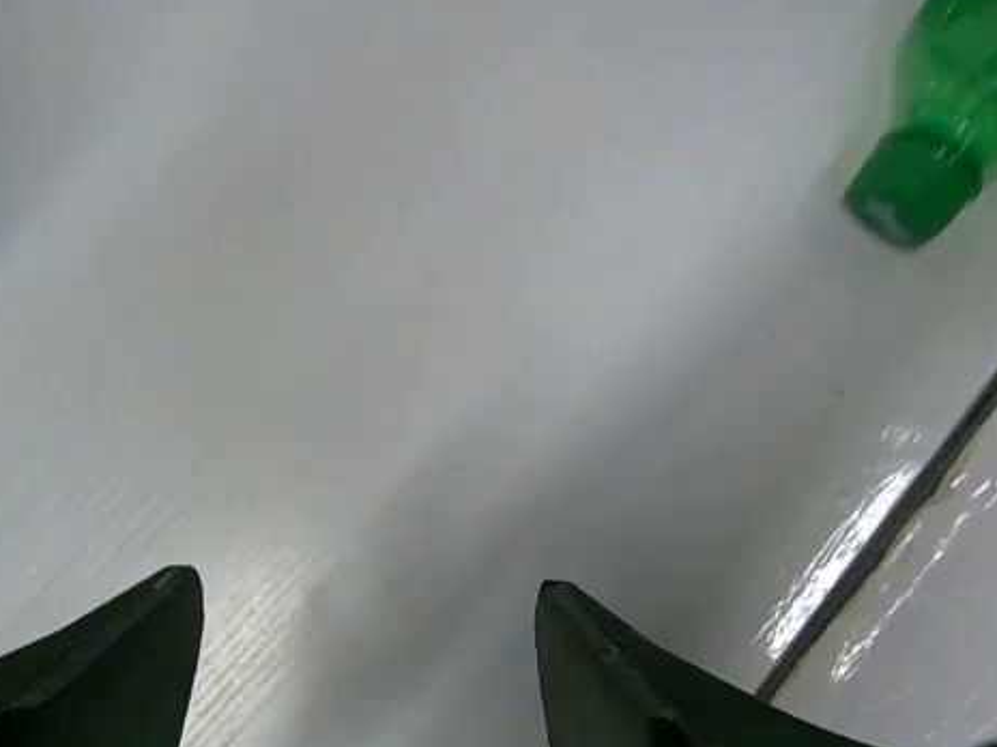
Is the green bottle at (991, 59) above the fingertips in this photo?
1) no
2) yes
2
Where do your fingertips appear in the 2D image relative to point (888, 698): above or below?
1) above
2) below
1
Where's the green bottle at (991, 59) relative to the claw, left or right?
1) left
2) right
2
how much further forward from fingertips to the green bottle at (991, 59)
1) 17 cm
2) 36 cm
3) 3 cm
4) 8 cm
1
